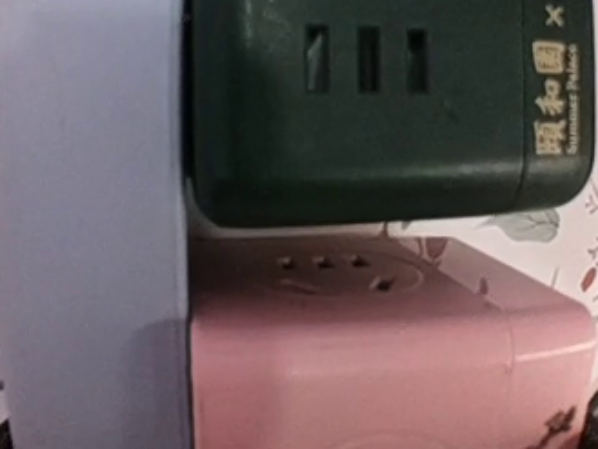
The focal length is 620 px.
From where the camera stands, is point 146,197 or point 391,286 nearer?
point 146,197

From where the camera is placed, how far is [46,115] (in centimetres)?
7.1

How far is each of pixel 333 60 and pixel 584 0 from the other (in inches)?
1.44

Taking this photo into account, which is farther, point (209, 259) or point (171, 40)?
point (209, 259)

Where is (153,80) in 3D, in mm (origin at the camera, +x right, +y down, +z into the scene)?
(-18, -17, 72)

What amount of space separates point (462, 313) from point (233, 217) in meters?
0.034

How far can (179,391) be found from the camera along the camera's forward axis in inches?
3.12

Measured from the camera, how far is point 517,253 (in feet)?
0.551

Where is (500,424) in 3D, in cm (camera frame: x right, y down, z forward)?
(2.8, 2.9, 8.3)

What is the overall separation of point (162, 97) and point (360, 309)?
3.8 centimetres

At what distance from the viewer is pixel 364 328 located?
0.262ft

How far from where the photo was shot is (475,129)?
0.075m

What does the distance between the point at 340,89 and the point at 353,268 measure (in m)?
0.041

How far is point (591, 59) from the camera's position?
7.6 centimetres

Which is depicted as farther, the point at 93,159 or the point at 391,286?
the point at 391,286

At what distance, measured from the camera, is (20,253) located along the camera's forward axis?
0.243 ft

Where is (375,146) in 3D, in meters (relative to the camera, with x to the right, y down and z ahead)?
(0.009, -0.009, 0.074)

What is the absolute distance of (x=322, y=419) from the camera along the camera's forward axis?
7.8 cm

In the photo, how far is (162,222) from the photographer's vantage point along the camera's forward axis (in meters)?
0.076

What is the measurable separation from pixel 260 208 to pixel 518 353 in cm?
4.1
